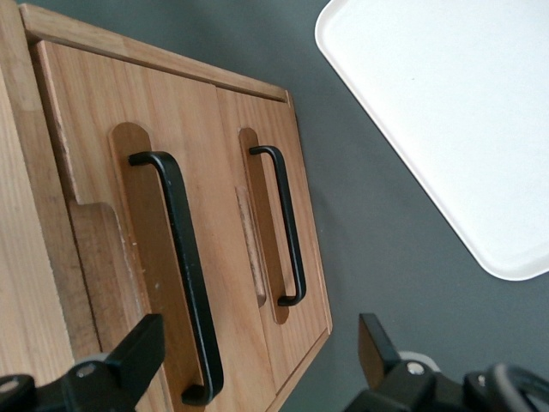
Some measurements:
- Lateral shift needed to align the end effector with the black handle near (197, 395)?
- It's 1.8 in to the left.
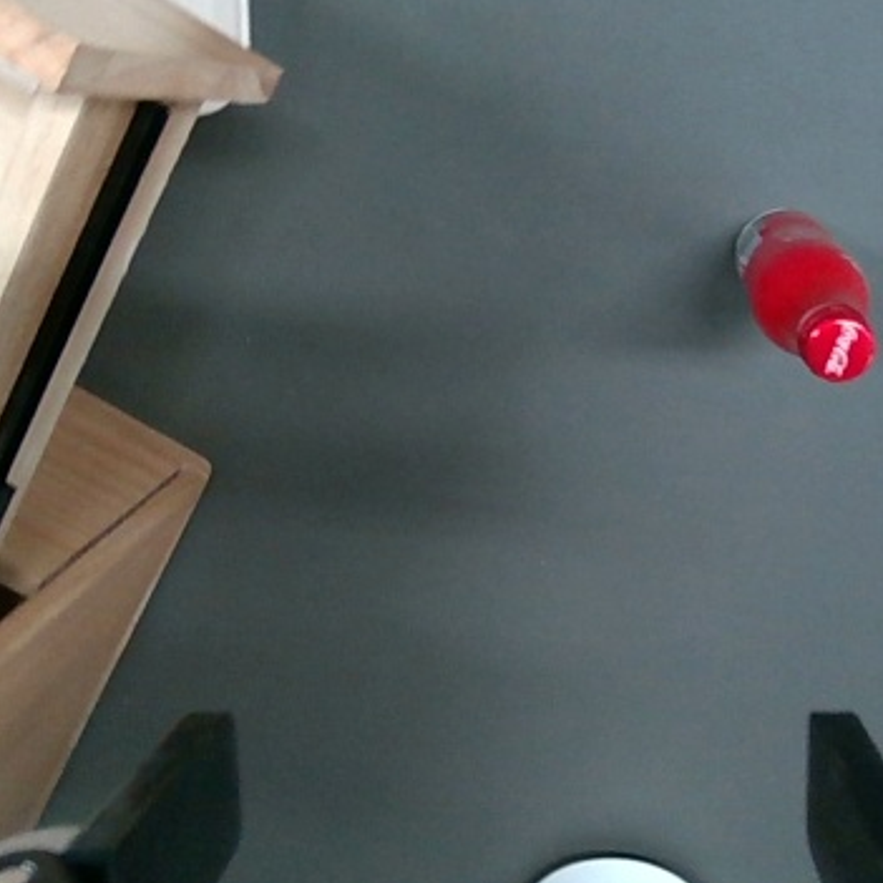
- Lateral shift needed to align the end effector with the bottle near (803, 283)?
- It's 4.2 in to the right.
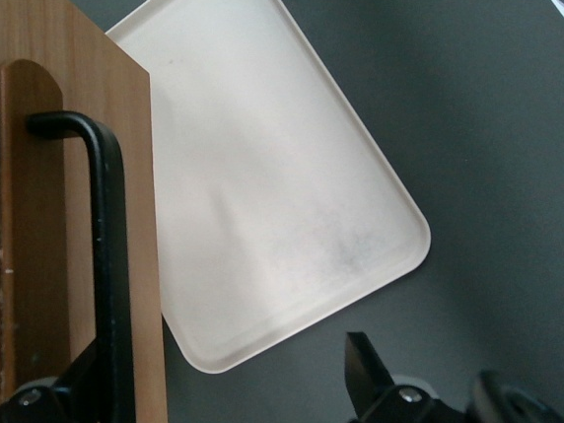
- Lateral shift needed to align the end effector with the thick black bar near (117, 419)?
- It's 1.3 in to the left.
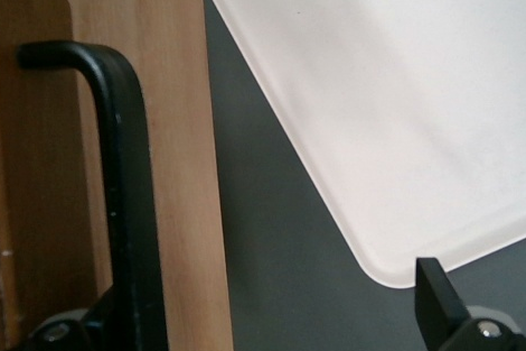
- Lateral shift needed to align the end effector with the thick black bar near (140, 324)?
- It's 1.3 in to the left.
